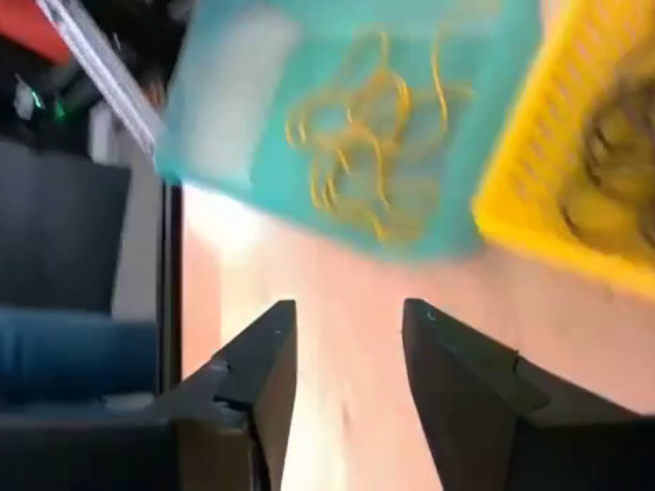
I'm the arm. In my wrist camera, how far is the teal basket @ (224, 150) above or below where I'm pointing in m?
Answer: up by 0.012
How much should the hand move in the plane perpendicular to the gripper's axis to point right at the yellow basket @ (603, 26) in m?
Answer: right by 0.087; up by 0.073
In this wrist-cam shot, is the teal basket @ (224, 150) right of the fingers? True or false?
Answer: False.
distance camera the yellow basket @ (603, 26)
Measure in m. Number only.
Answer: 0.145
If the gripper moves 0.3m in the direction it points, is it still short of the teal basket @ (224, 150), or not? True or false?
Answer: False.
